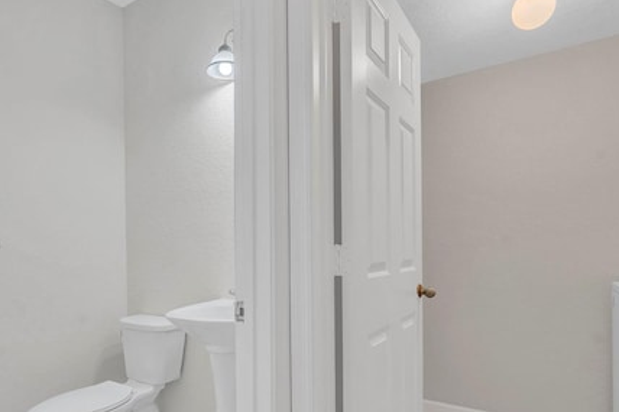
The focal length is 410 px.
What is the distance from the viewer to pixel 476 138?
253 centimetres

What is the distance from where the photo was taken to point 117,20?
2507 mm

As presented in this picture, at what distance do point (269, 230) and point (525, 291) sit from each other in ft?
6.09

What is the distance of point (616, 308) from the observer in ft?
6.46

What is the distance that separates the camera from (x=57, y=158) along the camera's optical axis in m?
2.12

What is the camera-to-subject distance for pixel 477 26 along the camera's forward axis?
2.14 m

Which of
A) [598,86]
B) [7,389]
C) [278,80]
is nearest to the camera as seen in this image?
[278,80]

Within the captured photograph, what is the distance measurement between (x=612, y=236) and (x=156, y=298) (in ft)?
7.79

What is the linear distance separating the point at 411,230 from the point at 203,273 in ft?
3.48

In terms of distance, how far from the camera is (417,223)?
1731mm

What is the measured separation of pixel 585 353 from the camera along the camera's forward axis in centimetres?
216

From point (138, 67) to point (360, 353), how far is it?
212 cm

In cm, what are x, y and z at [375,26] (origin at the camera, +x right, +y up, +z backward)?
(20, 56, -139)

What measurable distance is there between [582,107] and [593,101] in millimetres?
51

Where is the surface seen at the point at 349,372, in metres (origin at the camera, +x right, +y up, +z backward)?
(0.11, -0.47, -1.12)

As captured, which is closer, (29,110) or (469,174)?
(29,110)

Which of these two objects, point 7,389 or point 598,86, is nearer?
point 7,389

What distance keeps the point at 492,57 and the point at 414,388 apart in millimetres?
1817

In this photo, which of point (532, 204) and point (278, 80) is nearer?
point (278, 80)

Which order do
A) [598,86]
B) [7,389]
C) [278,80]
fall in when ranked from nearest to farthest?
1. [278,80]
2. [7,389]
3. [598,86]

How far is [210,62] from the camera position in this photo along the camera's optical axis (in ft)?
6.97

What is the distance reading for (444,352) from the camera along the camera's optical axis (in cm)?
250

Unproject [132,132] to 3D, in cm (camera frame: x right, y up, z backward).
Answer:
(-106, 43, -243)
